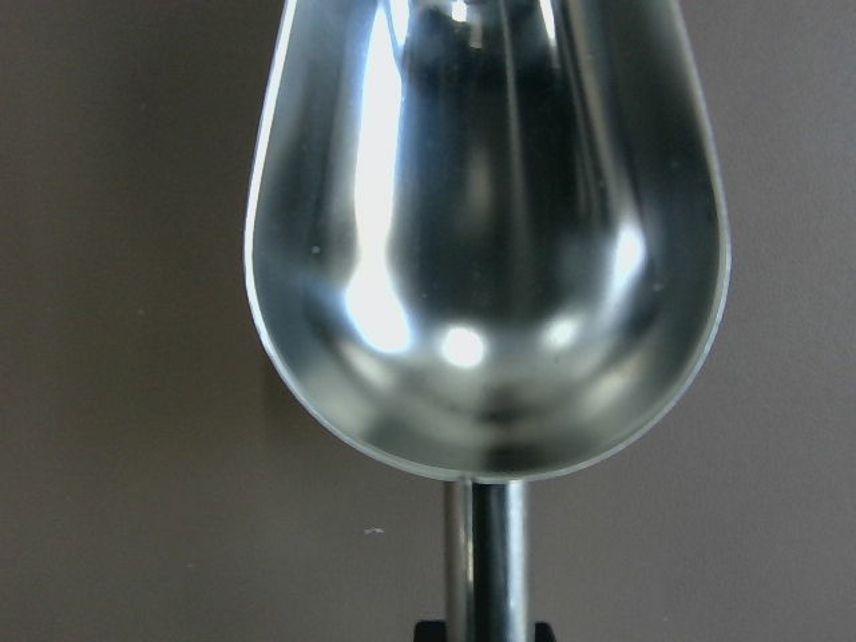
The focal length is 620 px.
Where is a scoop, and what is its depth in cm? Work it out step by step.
Position in the image: (486, 257)
Edge pixels: (256, 321), (718, 321)
Size in pixels = 718 - 256 = 462 px
Actual size: about 11.5 cm
Distance from the camera = focal length * actual size / size in pixels = 620 * 11.5 / 462 = 15.4 cm
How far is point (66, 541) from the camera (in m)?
0.195
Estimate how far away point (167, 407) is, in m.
0.190
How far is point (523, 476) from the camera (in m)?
0.125
